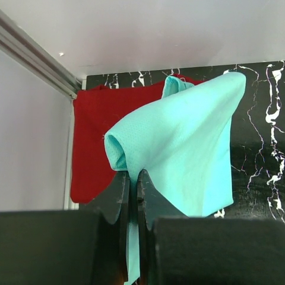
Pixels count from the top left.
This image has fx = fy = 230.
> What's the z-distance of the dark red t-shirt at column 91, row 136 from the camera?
Approximately 412 millimeters.
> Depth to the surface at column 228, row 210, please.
The camera is 368 millimeters from the surface at column 228, row 210.
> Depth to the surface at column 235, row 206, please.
Around 367 millimeters.
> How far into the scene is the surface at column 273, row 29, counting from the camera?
Roughly 314 millimeters.
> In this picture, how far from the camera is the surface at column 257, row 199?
Depth: 363 millimeters.
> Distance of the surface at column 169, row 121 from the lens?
I'd say 155 millimeters.
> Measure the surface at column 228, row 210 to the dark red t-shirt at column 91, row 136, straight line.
approx 260 millimeters
